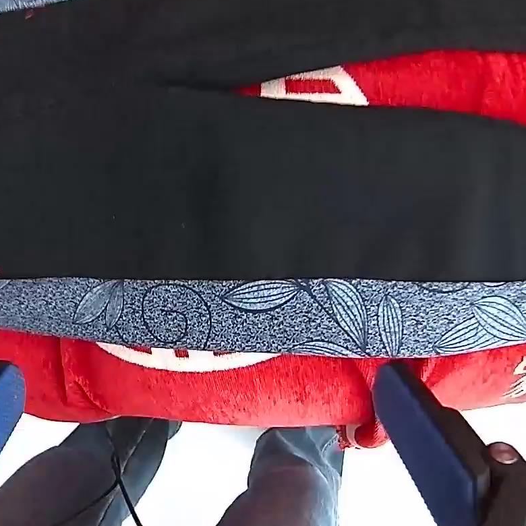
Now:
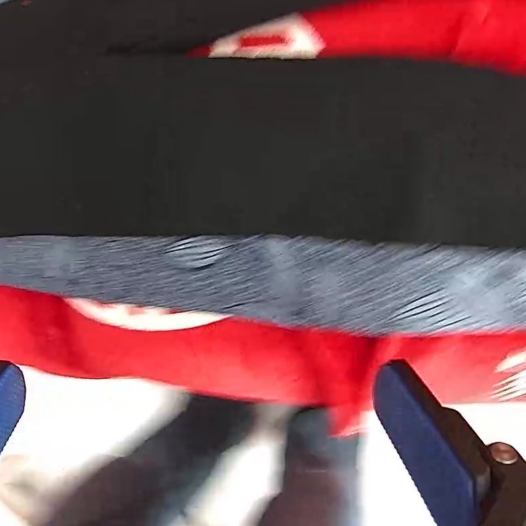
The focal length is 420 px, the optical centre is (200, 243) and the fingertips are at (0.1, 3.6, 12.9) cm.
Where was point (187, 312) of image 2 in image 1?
[245, 352]
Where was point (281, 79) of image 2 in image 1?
[332, 126]
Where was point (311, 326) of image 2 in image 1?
[373, 356]
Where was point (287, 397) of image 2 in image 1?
[337, 421]
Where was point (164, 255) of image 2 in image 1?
[224, 299]
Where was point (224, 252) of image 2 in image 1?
[289, 295]
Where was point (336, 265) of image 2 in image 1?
[394, 301]
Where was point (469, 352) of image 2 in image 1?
[485, 364]
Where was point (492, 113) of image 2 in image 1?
[516, 164]
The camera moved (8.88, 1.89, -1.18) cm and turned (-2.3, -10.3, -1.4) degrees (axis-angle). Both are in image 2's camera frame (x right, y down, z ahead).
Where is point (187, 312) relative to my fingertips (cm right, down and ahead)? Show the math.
Same point in image 1: (245, 352)
Lens distortion: small
Corrected for the turn = (245, 352) rotated by (2.3, 10.3, 1.4) degrees = (320, 340)
Shift in x = 320 - 187 = 133 px
Pixels from centre = 320 - 200 = 120 px
Depth = (focal length * move right - pixels from centre * move ahead) / shift = (420 * 8.88 - 120 * (-1.18)) / 133 = (3729.6 - (-141.6)) / 133 = 3871.2 / 133 = 29.1 cm
Right of the camera = (x - centre x) * depth / focal length = (187 - 200) * 29.1 / 420 = -0.9 cm
Down from the camera = (y - centre y) * depth / focal length = (312 - 243) * 29.1 / 420 = 4.8 cm
Offset = (right, down, depth) - fingertips = (-0.9, 4.8, 29.1) - (0.1, 3.6, 12.9) = (-1.0, 1.2, 16.2) cm
Between the fingers? no
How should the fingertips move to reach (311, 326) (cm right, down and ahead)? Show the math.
Same point in image 1: (373, 356)
Lens distortion: too large to triangulate
Depth by eye ~ 24.8 cm
Right of the camera ~ 6.8 cm
Down from the camera ~ 5.1 cm
Offset = (right, down, depth) - fingertips = (6.8, 5.1, 24.8) - (0.1, 3.6, 12.9) = (6.7, 1.5, 11.9) cm
Between the fingers? no
